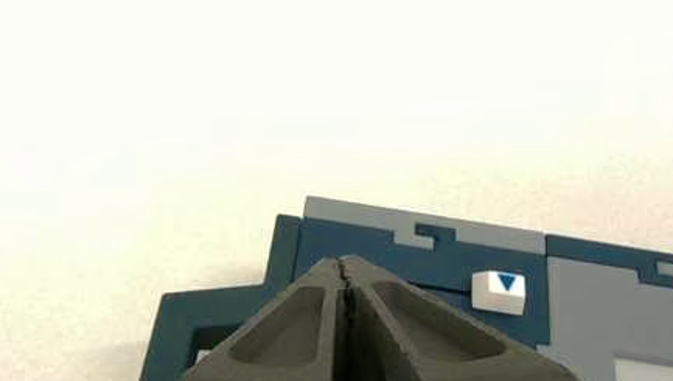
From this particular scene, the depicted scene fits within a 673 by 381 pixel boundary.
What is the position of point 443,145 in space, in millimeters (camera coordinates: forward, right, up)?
(405, 63, 27)

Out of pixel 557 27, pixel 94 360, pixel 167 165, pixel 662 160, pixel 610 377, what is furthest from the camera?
pixel 557 27

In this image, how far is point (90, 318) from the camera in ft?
1.091

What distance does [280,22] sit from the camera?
1.443ft

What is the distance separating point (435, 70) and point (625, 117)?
12.1 cm

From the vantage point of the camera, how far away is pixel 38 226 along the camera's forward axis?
0.353 meters

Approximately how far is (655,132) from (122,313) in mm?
333

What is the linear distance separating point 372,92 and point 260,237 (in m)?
0.121

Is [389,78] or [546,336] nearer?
[546,336]

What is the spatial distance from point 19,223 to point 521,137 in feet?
0.960

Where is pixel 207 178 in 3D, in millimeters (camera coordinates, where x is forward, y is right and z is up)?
(378, -73, 7)

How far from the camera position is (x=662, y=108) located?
1.431 feet

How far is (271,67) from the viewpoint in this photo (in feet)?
1.381

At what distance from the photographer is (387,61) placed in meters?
0.433

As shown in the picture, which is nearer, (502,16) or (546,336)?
(546,336)

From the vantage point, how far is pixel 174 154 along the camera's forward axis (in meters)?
0.383

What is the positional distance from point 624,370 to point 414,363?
0.199 m

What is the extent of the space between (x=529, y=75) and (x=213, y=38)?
0.671 ft

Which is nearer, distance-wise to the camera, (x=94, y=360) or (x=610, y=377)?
(x=610, y=377)

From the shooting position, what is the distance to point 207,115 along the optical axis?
15.69 inches

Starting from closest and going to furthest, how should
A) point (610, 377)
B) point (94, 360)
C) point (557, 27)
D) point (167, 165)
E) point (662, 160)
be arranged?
point (610, 377)
point (94, 360)
point (167, 165)
point (662, 160)
point (557, 27)

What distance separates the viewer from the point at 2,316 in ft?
1.074

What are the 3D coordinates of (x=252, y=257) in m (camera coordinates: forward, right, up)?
(0.357, -0.045, -0.035)
